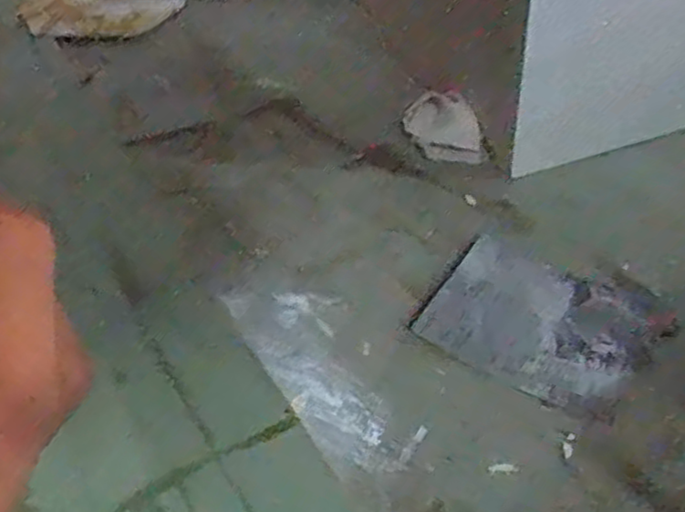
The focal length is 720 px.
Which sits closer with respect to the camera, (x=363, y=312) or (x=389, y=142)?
(x=363, y=312)

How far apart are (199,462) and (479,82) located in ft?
1.301

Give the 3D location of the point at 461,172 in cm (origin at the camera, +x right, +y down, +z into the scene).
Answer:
(8.7, -6.1, 52.6)

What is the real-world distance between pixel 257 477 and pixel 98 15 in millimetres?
564

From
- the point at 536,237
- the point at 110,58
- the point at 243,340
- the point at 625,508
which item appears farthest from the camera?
the point at 110,58

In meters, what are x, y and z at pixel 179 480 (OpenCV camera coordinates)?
(-0.077, 0.106, 0.341)

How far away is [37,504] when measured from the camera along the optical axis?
13.35 inches

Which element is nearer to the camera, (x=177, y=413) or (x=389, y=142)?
(x=177, y=413)

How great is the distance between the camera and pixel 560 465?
0.350 m

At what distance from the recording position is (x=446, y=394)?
384 millimetres

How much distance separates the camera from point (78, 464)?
354 mm

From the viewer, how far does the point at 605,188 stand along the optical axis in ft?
1.567

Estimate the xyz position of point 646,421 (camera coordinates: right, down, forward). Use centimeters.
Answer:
(15.1, 8.2, 35.9)

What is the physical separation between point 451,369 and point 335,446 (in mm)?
79

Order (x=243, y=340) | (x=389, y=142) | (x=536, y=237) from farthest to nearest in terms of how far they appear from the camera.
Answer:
(x=389, y=142)
(x=536, y=237)
(x=243, y=340)

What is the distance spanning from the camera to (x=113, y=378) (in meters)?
0.385

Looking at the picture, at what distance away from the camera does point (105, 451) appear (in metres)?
0.360

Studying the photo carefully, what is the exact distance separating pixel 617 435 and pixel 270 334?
0.194 m

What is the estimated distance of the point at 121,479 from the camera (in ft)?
1.138

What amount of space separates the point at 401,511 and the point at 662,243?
229mm

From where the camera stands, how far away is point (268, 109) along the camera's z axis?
0.621 metres

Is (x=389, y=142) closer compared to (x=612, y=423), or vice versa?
(x=612, y=423)

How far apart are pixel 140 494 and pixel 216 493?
37mm
